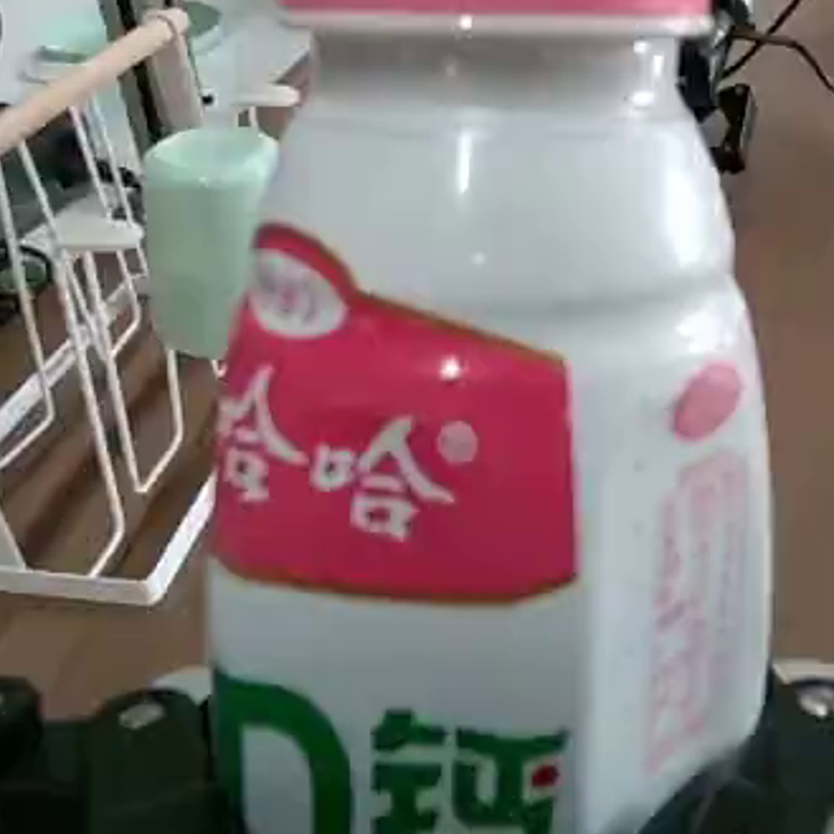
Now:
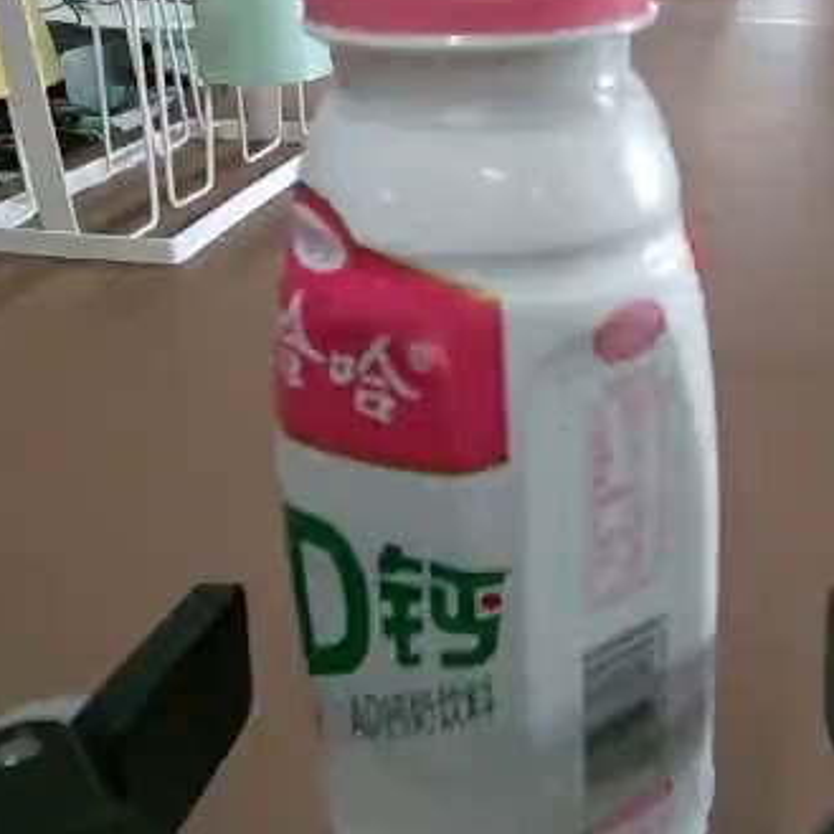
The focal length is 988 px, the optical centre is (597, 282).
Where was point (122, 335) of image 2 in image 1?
hidden
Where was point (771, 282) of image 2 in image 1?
out of view
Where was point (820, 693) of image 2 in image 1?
out of view
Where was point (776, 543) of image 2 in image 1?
out of view
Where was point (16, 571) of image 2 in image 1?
out of view
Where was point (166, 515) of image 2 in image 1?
out of view
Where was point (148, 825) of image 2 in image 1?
on the gripper
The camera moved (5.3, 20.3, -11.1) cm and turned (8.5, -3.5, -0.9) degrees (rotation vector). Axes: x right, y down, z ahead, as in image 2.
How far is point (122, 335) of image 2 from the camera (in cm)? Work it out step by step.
In image 1: hidden, so can't triangulate
Depth ~ 43.5 cm
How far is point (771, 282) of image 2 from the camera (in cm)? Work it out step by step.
In image 1: out of view, so can't triangulate
Depth ~ 48.2 cm
